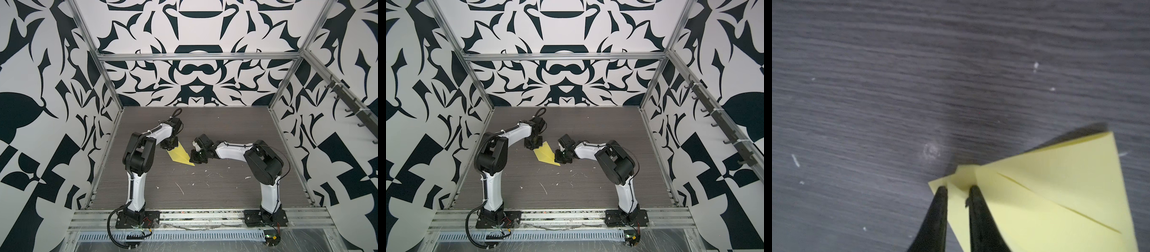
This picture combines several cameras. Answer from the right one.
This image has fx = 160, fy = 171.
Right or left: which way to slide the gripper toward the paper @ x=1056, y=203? right
